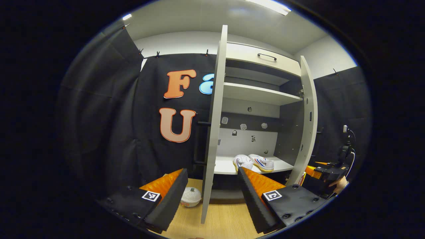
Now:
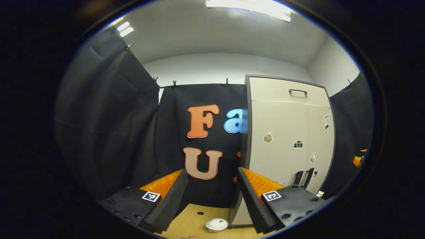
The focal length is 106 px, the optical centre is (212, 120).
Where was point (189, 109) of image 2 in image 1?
[168, 73]
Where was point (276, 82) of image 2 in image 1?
[248, 47]
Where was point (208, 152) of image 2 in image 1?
[182, 112]
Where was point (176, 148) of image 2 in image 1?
[153, 110]
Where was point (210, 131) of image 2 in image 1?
[186, 92]
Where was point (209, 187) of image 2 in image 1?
[181, 150]
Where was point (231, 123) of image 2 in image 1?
[207, 85]
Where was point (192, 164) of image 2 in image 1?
[166, 125]
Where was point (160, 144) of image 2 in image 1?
[138, 107]
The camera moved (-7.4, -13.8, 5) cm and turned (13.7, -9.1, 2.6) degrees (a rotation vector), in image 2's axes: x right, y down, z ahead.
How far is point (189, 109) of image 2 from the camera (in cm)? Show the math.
Match in image 1: (168, 73)
Lens distortion: too large to triangulate
Depth ≈ 92.9 cm
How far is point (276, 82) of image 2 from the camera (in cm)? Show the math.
Match in image 1: (248, 47)
Lens distortion: too large to triangulate
Depth ≈ 46.4 cm
